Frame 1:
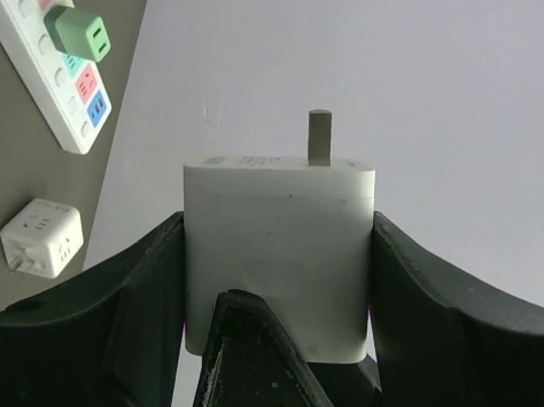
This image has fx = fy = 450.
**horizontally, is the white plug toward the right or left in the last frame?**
left

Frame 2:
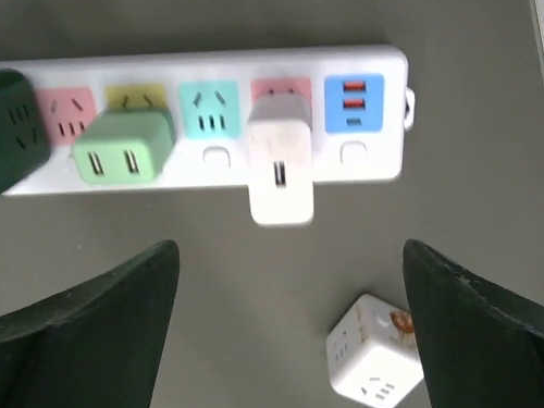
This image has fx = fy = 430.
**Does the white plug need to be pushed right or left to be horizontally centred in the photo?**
left

